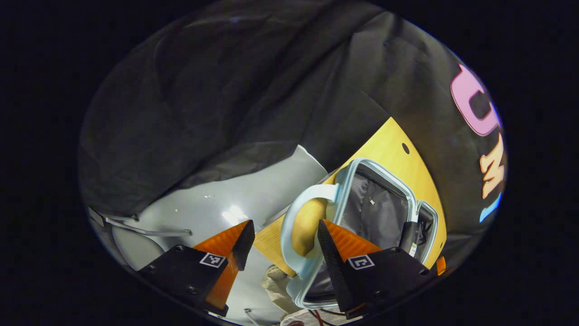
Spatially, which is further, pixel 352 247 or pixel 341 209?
pixel 341 209

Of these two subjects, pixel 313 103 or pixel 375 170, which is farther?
pixel 313 103

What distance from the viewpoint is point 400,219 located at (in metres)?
0.232

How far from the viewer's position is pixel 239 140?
676mm

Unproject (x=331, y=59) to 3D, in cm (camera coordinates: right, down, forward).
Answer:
(18.9, -53.4, 46.3)

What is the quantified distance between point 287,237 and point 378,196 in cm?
21.1

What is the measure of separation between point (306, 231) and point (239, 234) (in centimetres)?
14.4

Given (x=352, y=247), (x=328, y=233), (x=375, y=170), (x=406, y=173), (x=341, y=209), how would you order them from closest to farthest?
(x=352, y=247)
(x=328, y=233)
(x=341, y=209)
(x=375, y=170)
(x=406, y=173)

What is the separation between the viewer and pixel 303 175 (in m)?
1.115

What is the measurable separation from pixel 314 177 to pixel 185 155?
3.016 feet

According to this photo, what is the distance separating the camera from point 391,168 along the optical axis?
1.235 feet

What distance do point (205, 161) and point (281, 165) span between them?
579mm

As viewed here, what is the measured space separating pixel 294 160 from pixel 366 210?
0.928 meters

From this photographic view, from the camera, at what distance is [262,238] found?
193 millimetres

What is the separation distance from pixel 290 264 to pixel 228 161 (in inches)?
29.52

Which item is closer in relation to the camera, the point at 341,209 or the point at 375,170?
the point at 341,209

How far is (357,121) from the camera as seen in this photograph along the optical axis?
712 mm

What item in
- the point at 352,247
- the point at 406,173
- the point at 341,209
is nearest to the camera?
the point at 352,247

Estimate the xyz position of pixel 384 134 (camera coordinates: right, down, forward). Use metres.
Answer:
(0.354, -0.128, 0.444)

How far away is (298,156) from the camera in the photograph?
1171 mm

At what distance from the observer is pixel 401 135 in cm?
50.4

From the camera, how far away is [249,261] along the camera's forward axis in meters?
0.704

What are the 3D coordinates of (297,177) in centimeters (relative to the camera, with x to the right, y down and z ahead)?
(6.4, 10.9, 109.5)
